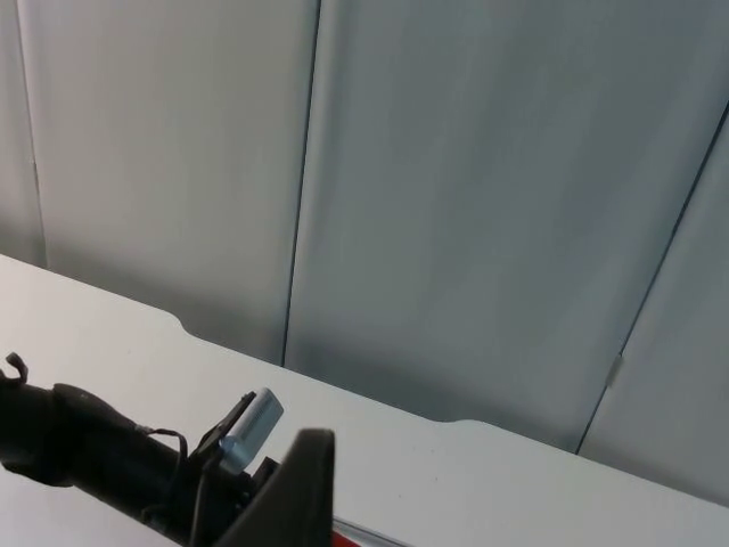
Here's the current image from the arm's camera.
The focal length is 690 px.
Operator: Under 2000mm from the camera, the spot at pixel (554, 512)?
[a] Yes [b] No
Robot: a
Operator: Under 1000mm from the camera, the spot at pixel (619, 237)?
[a] Yes [b] No
Robot: a
Operator: Under 500mm from the camera, the spot at pixel (557, 41)?
[a] No [b] Yes
Robot: a
Operator: Under 400mm from the camera, the spot at pixel (116, 357)?
[a] No [b] Yes
Robot: a
Operator: Under 600mm from the camera, the spot at pixel (238, 139)?
[a] Yes [b] No
Robot: b
Operator: Under 430mm from the camera, the spot at pixel (76, 241)?
[a] No [b] Yes
Robot: a
